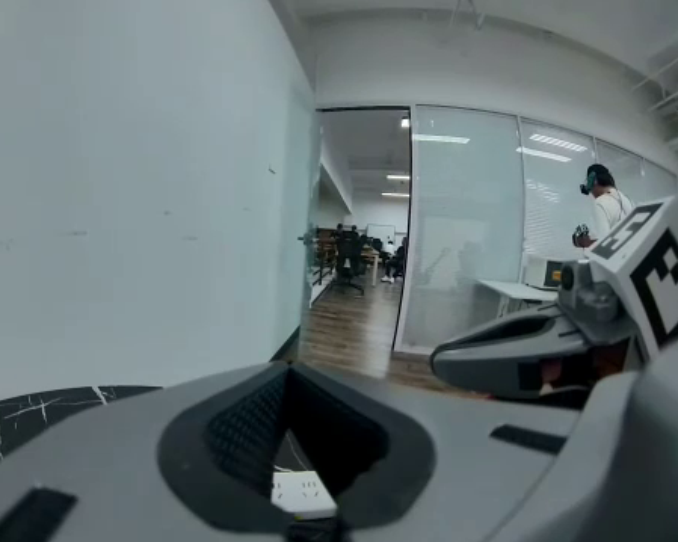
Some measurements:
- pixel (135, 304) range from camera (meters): 0.44
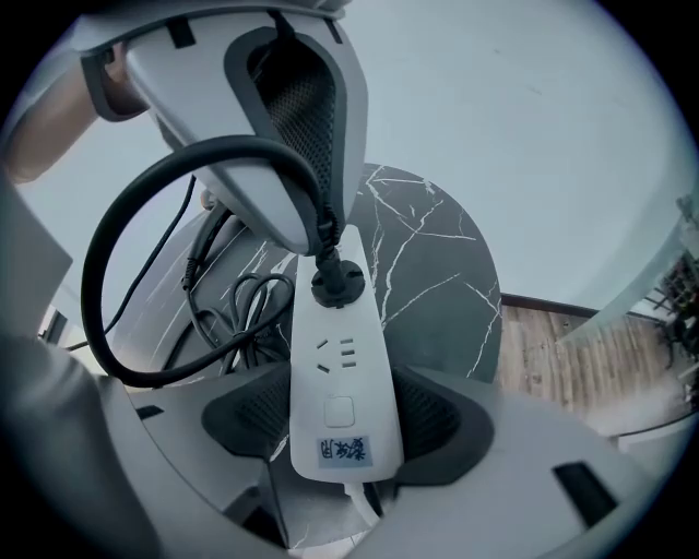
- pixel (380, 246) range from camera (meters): 0.16
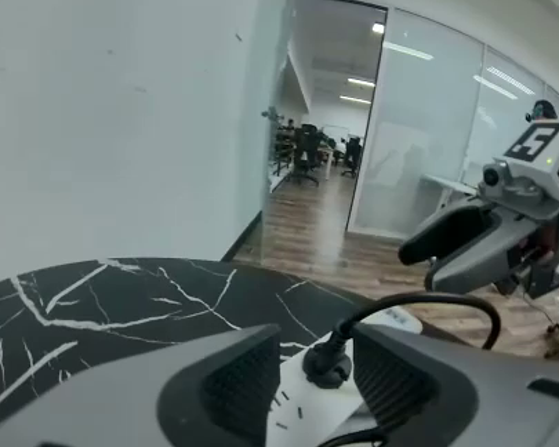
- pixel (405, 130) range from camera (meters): 1.62
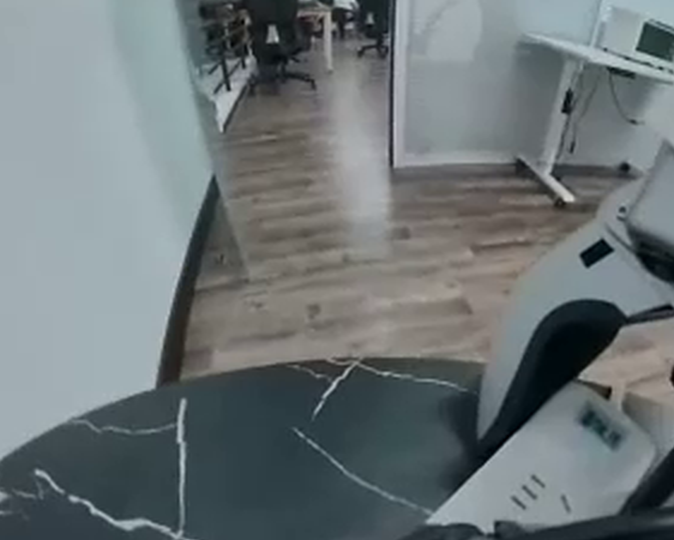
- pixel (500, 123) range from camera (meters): 1.84
